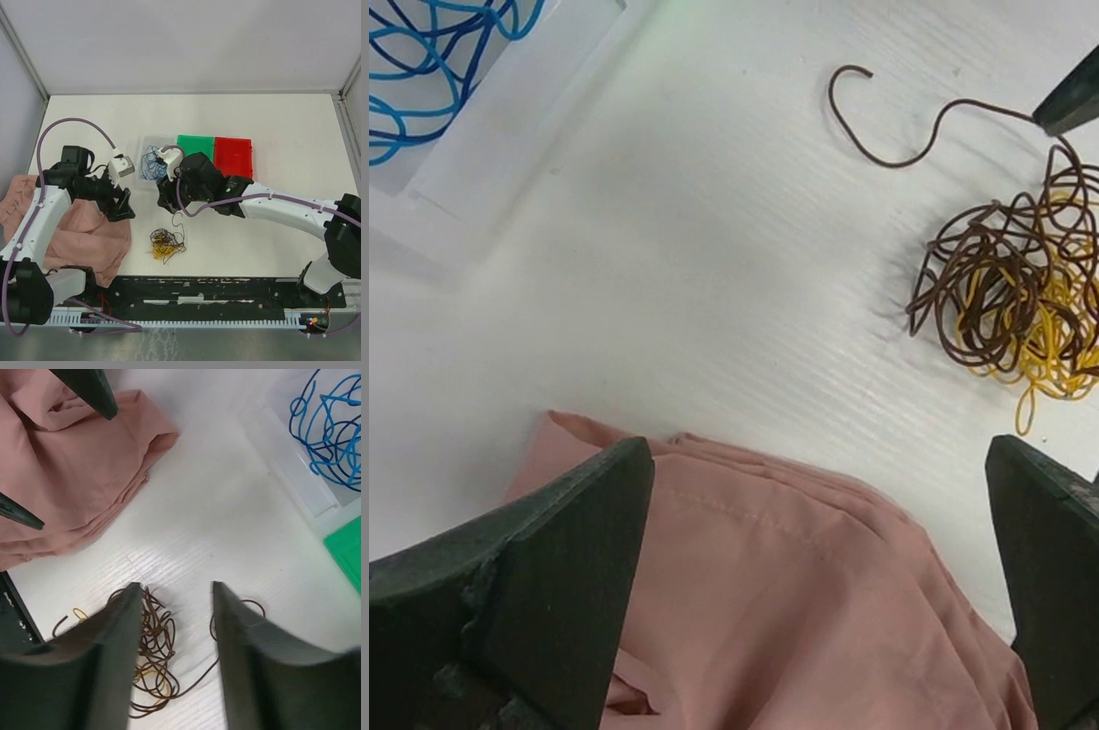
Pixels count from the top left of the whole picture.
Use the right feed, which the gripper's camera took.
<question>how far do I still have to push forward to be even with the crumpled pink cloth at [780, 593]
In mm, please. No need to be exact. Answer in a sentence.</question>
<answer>The forward offset of the crumpled pink cloth at [780, 593] from the gripper's fingertips along the tool axis is 17 mm.</answer>
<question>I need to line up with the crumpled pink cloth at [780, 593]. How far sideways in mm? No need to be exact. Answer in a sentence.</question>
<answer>The left/right displacement of the crumpled pink cloth at [780, 593] relative to the tool tip is 16 mm to the left.</answer>
